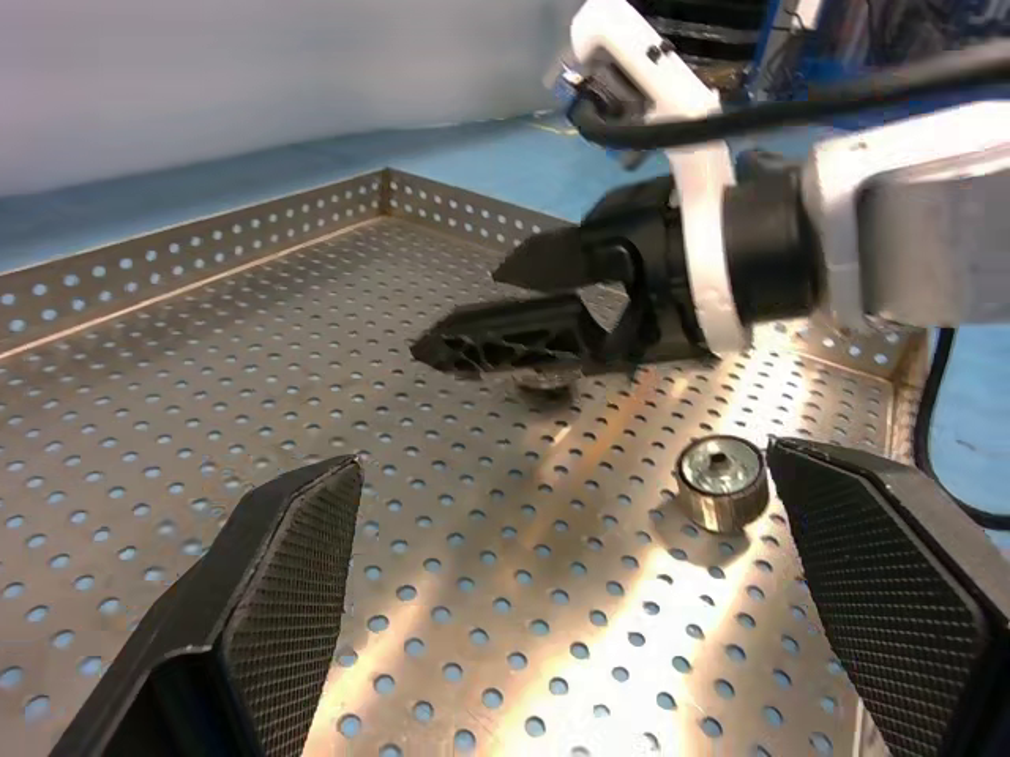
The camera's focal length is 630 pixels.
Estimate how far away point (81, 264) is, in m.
0.335
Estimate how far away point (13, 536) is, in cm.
22.1
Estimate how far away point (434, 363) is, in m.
0.278
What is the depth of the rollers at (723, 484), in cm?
26.2
